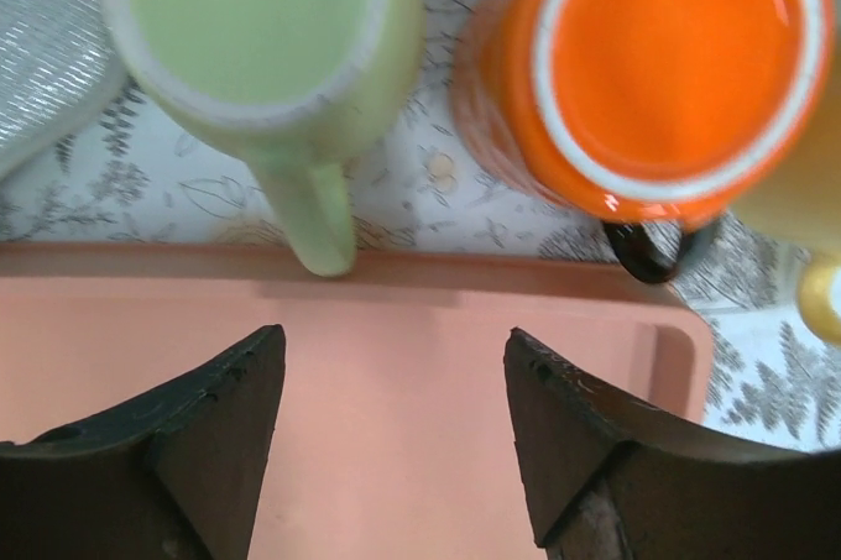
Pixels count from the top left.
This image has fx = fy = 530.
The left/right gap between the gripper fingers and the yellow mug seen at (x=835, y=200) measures 14.2cm to the right.
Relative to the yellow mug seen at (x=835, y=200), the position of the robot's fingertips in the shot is lower.
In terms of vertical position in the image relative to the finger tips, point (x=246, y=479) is further down.
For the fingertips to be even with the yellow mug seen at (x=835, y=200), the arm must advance 4.4cm.
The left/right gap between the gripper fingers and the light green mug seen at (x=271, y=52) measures 2.4cm to the left.
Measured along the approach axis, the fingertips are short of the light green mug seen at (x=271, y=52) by 2.2cm.
